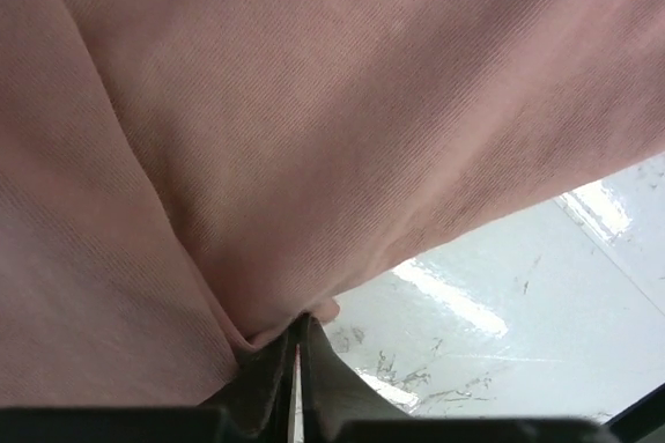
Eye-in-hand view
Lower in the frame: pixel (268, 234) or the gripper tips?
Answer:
In the frame, the gripper tips appear lower than pixel (268, 234).
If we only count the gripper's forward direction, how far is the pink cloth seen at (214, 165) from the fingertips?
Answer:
Looks like 0.6 cm.
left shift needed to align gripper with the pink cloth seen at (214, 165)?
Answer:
Yes
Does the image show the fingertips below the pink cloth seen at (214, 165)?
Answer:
Yes.
